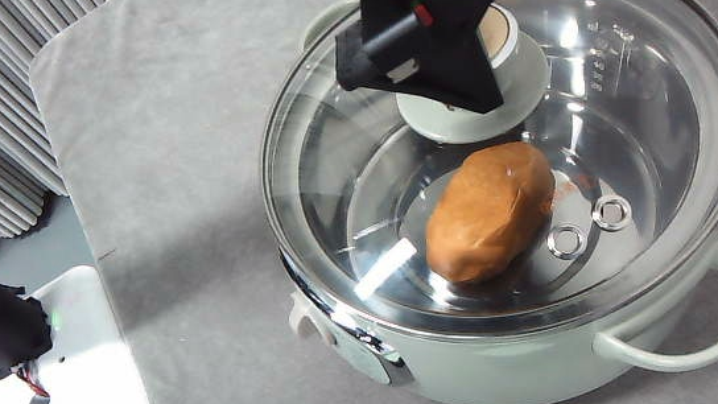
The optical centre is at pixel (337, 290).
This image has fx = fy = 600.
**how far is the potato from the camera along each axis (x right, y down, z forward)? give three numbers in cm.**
(8.6, -4.6, 32.7)

